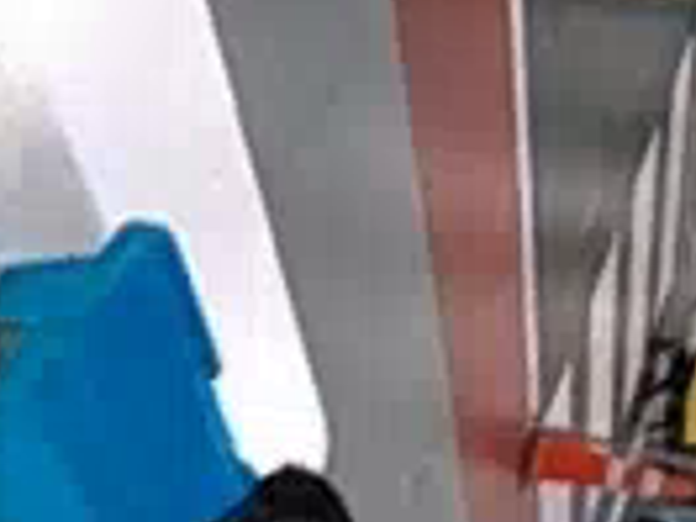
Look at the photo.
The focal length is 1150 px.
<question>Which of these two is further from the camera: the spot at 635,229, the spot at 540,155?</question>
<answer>the spot at 635,229</answer>
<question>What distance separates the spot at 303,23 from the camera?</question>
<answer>about 2.45 meters</answer>
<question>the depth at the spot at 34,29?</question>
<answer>about 0.52 meters</answer>
